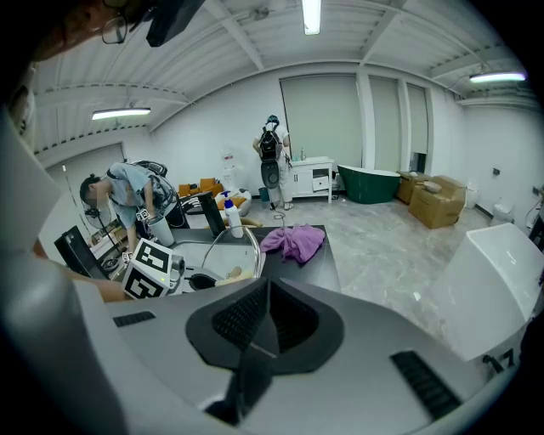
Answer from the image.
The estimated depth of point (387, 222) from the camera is 152.5 centimeters.
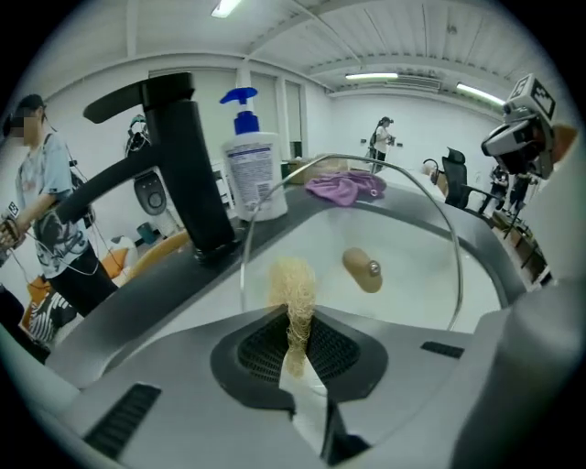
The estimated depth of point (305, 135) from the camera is 334.8 centimeters.
